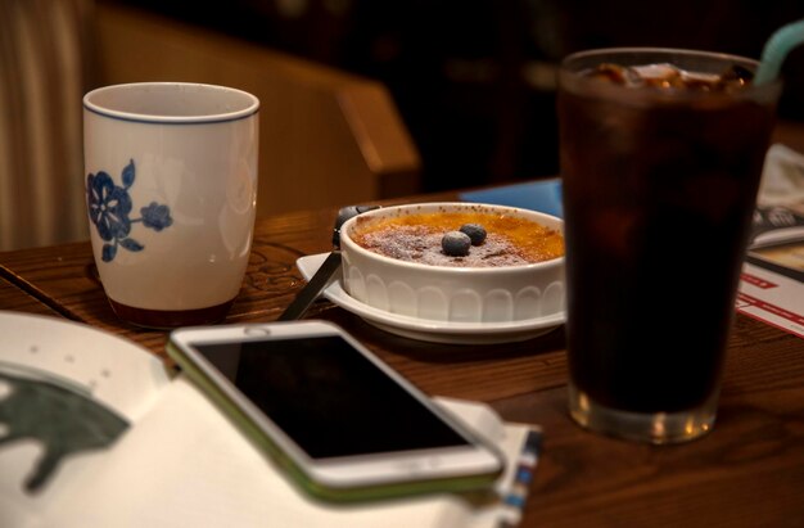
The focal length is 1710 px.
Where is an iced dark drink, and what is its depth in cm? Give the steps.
Pixel: (654, 230)
Opposite edges: (638, 438), (669, 53)
Apparent size = √((669 - 638)² + (438 - 53)²) = 386 px
True size ≈ 14.5 cm
Distance from the camera = focal length · true size / apparent size = 1710 · 14.5 / 386 = 64.2 cm
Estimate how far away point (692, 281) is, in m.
0.64
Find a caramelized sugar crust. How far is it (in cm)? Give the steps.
Pixel: (438, 224)
Opposite edges: (351, 234), (561, 244)
Apparent size = √((561 - 351)² + (244 - 234)²) = 210 px
True size ≈ 9.6 cm
Distance from the camera = focal length · true size / apparent size = 1710 · 9.6 / 210 = 78.2 cm
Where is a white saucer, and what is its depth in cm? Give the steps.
Pixel: (429, 325)
Opposite edges: (296, 264), (563, 323)
Apparent size = √((563 - 296)² + (323 - 264)²) = 273 px
True size ≈ 11.7 cm
Distance from the camera = focal length · true size / apparent size = 1710 · 11.7 / 273 = 73.3 cm
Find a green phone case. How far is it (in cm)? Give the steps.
Pixel: (298, 470)
Opposite edges: (167, 352), (486, 488)
Apparent size = √((486 - 167)² + (488 - 352)²) = 347 px
True size ≈ 11.8 cm
Distance from the camera = focal length · true size / apparent size = 1710 · 11.8 / 347 = 58.1 cm
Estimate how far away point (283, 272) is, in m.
0.83
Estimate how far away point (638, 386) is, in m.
0.65
